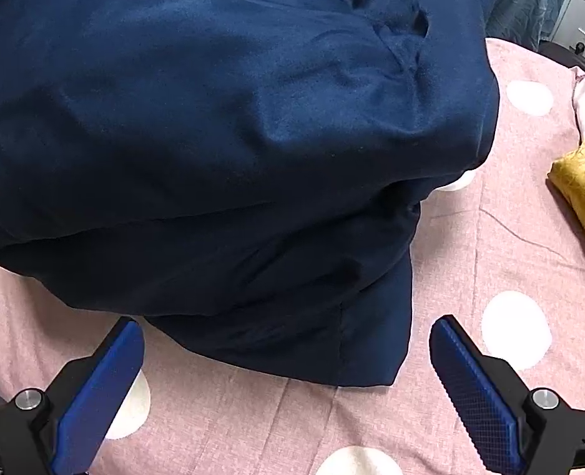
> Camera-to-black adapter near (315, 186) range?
Not found.
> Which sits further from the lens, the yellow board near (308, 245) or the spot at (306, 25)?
Yellow board not visible.
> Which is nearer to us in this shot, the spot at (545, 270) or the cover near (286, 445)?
The cover near (286, 445).
